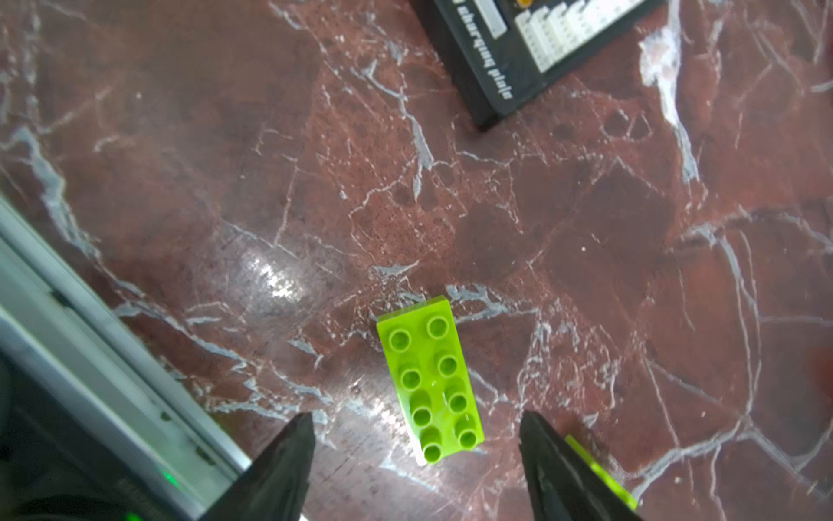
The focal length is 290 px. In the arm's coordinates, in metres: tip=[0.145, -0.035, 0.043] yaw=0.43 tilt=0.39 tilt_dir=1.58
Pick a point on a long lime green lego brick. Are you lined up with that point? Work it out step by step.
Long lime green lego brick: at (431, 378)
Where the gripper would land: (405, 384)
Gap right in the image ~ 0.011 m
Gap up in the image ~ 0.000 m
Image right, in the arm's axes = (cos(yaw), sin(yaw)) = (cos(0.43), sin(0.43)) = (0.909, 0.417)
Image up, in the arm's axes = (-sin(yaw), cos(yaw)) = (-0.417, 0.909)
Move = gap right * image right + gap up * image up = 0.011 * (0.909, 0.417) + 0.000 * (-0.417, 0.909) = (0.010, 0.005) m
New position = tip + move = (0.145, -0.035) + (0.010, 0.005) = (0.155, -0.030) m
Distance to move = sqrt(0.010**2 + 0.005**2) = 0.011 m
Lined up (within 0.02 m)? 0.011 < 0.02, so yes
